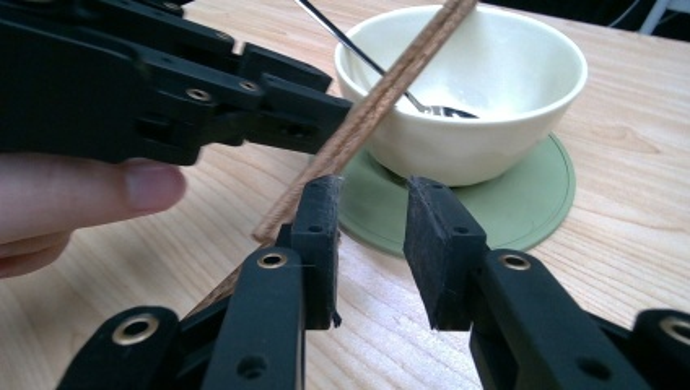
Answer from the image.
1. At which pixel can you see the round green silicone mat, and how far away, in centimeters?
528,202, 19 centimeters
